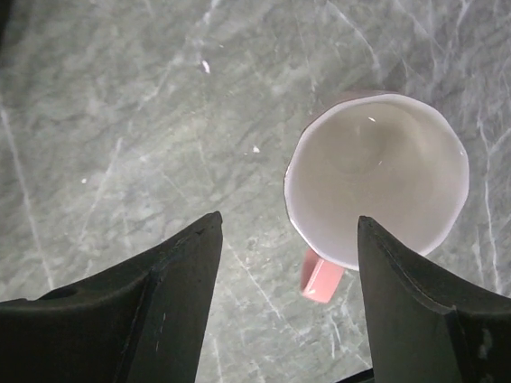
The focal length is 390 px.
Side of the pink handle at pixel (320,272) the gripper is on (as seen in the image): left
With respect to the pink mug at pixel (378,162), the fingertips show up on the left side of the frame.
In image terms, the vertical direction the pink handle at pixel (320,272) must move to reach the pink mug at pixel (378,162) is up.
